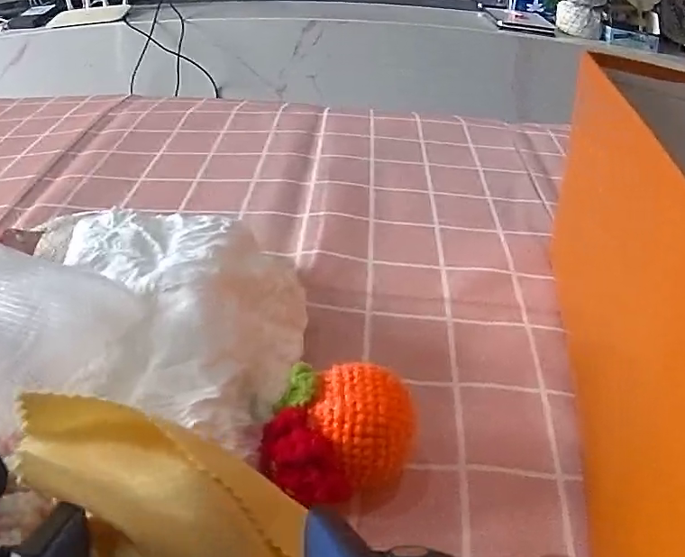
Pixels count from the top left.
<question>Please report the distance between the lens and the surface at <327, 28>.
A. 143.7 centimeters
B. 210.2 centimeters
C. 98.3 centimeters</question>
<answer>A</answer>
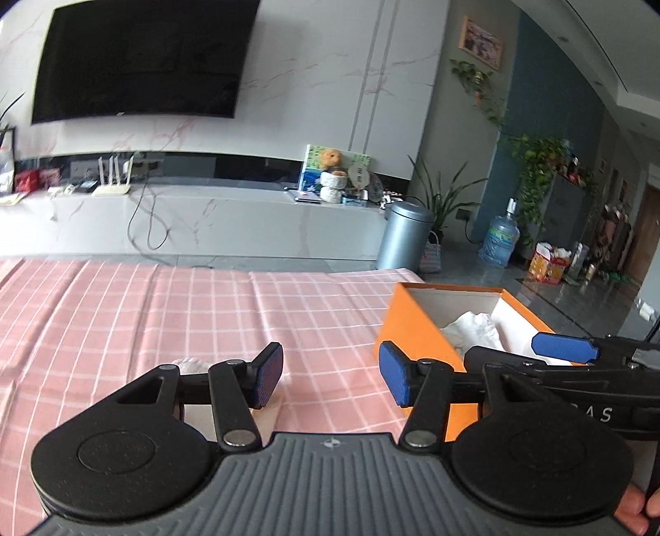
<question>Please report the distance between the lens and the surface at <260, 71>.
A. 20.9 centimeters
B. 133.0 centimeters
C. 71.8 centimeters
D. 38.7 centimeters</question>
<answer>B</answer>
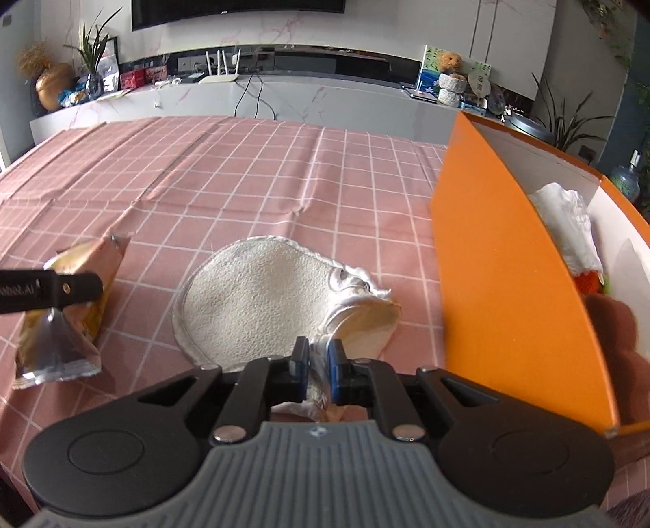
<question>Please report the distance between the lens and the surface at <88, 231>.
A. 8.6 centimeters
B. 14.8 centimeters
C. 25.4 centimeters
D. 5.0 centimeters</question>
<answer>C</answer>
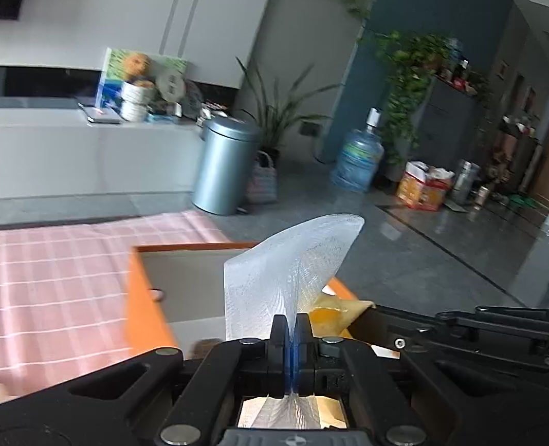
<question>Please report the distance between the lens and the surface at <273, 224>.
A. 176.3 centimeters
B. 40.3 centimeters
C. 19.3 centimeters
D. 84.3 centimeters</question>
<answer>A</answer>
